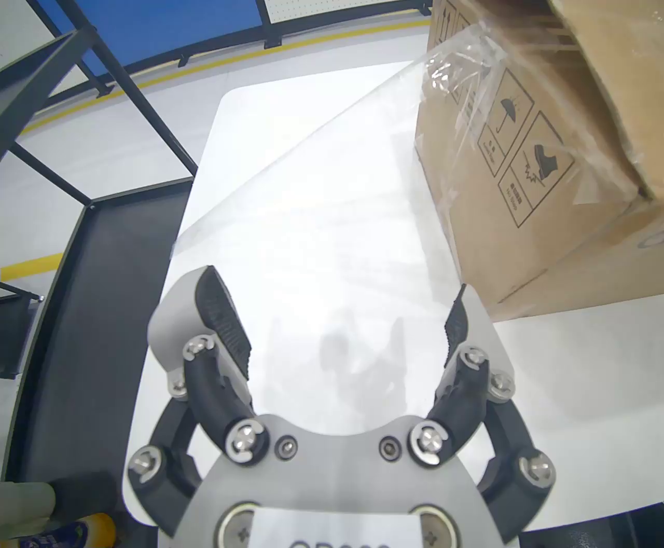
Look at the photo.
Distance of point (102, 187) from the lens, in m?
1.295

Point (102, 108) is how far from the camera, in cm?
177.2

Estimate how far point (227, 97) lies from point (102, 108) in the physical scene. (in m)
2.328

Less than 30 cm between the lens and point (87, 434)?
Nope.

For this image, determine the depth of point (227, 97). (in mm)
432

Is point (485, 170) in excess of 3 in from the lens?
Yep.

